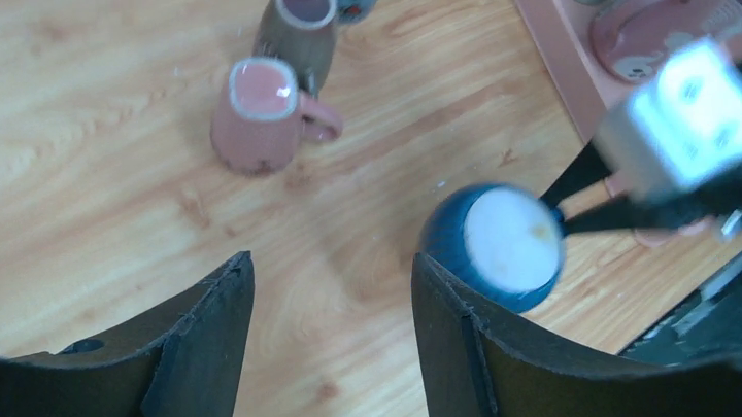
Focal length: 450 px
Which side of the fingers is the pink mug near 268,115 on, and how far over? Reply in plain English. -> Compared with the fingertips, the pink mug near 268,115 sits off to the side by 4.1 cm left.
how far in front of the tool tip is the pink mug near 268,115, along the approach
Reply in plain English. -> The remaining forward travel before the fingers are even with the pink mug near 268,115 is 14.0 cm.
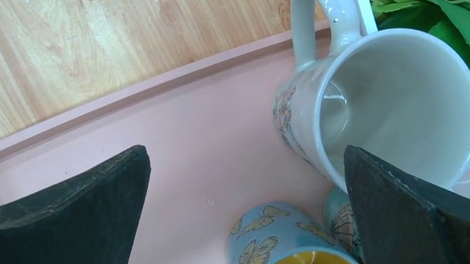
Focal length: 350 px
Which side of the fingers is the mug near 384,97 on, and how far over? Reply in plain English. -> Compared with the fingertips, the mug near 384,97 sits off to the side by 10.5 cm right.
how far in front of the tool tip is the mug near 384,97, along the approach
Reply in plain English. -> The remaining forward travel before the fingers are even with the mug near 384,97 is 9.1 cm.
